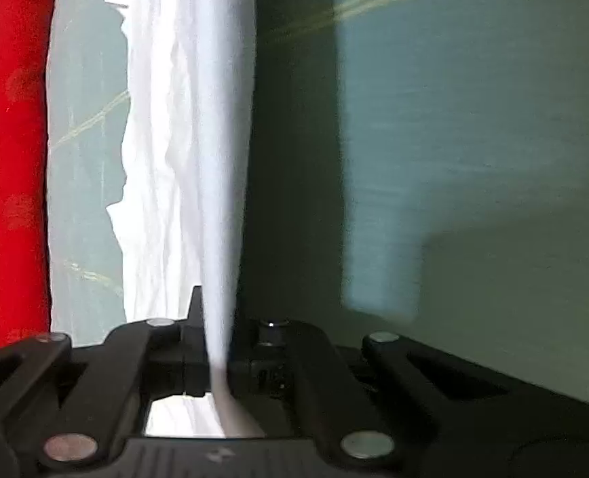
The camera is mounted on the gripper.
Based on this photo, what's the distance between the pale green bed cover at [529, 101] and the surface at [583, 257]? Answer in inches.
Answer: About 1.4 in, straight-line.
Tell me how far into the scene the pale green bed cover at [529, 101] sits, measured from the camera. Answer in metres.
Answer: It's about 0.097 m away.
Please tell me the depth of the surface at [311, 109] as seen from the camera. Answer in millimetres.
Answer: Somewhere near 154 mm.
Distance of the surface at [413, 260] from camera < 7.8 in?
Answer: Yes
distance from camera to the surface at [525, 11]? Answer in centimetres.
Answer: Estimated at 9.3 cm.
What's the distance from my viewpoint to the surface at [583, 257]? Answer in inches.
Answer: 3.6 in.
